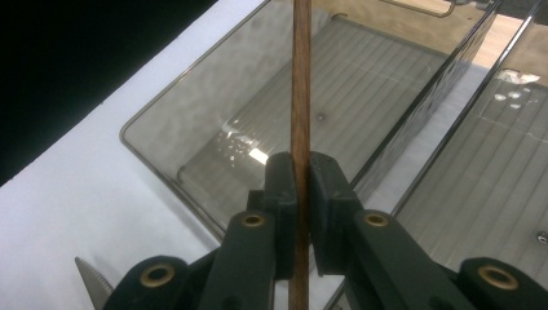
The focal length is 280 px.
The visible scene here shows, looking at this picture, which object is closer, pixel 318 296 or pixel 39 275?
pixel 318 296

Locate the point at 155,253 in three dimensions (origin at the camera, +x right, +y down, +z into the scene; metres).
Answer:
(-0.098, 0.082, 0.233)

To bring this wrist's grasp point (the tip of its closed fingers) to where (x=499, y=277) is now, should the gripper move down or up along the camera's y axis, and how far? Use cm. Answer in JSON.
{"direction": "down", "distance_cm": 1.6}

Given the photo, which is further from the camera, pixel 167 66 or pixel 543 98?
pixel 167 66

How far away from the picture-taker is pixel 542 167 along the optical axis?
19.9 cm

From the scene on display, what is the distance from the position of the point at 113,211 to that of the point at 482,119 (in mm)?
331

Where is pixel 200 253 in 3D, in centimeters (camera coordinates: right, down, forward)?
(-5.8, 7.9, 22.5)

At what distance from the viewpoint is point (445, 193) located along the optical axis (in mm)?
205

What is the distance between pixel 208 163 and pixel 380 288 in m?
0.226

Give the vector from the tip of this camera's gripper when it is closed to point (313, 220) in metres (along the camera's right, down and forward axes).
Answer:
(0.003, 0.012, -0.031)

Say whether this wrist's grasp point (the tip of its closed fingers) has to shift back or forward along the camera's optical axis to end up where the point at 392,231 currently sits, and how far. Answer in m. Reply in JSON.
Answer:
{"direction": "back", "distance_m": 0.048}

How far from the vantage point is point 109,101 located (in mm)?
338

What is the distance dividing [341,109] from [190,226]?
6.69 inches

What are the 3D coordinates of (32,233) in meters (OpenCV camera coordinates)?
(-0.232, 0.075, 0.269)

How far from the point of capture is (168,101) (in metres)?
0.219

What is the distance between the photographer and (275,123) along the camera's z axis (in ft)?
0.877

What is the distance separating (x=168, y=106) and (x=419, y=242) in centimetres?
21.0

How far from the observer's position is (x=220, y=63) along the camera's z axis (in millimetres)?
237

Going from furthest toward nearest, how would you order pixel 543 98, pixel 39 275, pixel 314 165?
1. pixel 39 275
2. pixel 543 98
3. pixel 314 165

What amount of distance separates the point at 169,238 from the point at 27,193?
7.21 inches

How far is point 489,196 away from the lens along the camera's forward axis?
7.76 inches

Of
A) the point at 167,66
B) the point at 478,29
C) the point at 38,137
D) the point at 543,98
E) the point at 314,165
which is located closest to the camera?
the point at 314,165

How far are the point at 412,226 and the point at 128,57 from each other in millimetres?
865

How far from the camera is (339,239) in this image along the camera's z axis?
0.073m

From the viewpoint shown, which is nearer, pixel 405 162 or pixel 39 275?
pixel 405 162

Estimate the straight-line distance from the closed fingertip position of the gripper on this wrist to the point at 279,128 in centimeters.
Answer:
15.4

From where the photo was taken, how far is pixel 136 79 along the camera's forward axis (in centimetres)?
34.6
